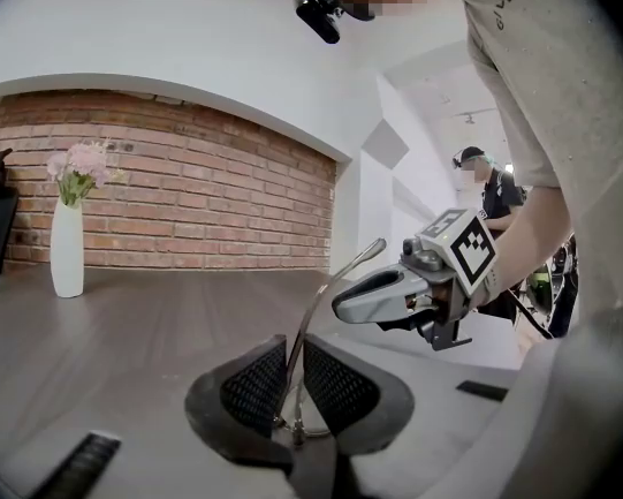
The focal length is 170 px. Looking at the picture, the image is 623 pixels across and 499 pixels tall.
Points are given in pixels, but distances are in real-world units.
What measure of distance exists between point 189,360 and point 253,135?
0.89m

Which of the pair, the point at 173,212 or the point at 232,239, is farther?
the point at 232,239

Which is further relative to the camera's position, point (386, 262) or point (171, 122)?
point (386, 262)

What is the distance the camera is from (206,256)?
628mm

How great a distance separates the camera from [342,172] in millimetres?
1039

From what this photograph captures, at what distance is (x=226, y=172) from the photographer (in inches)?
25.62

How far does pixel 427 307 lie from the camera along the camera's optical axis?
16.7cm

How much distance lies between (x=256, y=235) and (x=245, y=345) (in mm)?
619

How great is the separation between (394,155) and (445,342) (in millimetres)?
1258

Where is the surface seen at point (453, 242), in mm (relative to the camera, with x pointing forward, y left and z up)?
(142, -135, 6)

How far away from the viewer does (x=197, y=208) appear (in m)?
0.59

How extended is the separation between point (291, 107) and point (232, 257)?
756 millimetres

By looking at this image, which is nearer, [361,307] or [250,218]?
[361,307]

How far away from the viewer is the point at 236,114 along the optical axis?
0.59 metres

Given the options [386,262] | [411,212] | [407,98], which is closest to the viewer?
[386,262]

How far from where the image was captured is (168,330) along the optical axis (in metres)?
0.19

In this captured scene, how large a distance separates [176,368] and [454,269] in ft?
0.99

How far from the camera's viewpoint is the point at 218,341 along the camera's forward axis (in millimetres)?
201

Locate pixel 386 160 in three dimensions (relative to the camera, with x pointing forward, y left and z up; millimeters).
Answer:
(1098, -533, 617)

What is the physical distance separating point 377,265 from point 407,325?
949 millimetres

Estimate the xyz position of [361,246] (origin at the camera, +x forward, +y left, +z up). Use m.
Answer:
(0.981, -0.284, 0.019)

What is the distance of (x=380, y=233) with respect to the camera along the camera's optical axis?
3.630ft

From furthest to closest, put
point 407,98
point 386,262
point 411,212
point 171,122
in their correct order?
point 411,212, point 407,98, point 386,262, point 171,122
